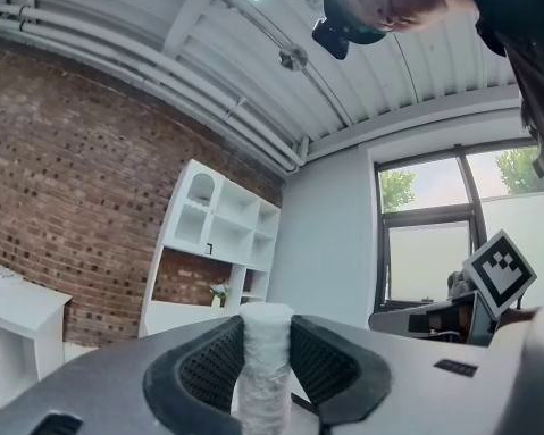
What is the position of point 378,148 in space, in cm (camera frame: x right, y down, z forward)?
(112.8, -74.7, 161.3)

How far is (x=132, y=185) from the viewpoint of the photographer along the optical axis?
1.086 meters

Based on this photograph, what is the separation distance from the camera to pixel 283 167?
2115 mm

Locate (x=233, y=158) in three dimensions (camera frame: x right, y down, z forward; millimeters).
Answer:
(-420, -656, 1824)

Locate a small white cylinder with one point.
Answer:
[265, 368]

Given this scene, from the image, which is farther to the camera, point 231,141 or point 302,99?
point 231,141

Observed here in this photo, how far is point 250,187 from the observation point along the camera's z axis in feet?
6.362

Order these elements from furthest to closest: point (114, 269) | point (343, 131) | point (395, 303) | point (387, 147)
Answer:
point (343, 131), point (387, 147), point (395, 303), point (114, 269)

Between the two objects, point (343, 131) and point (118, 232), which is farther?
point (343, 131)

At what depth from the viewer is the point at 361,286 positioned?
1245 mm

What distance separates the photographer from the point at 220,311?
1391 mm

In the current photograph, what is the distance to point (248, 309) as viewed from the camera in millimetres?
106

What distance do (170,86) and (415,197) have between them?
8.131 feet

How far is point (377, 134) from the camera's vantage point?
5.141 ft

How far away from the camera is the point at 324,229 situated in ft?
5.569

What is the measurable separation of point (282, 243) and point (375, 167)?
1.404m

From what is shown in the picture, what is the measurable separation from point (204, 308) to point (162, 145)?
4.781ft

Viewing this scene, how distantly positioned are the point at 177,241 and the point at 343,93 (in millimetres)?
1946
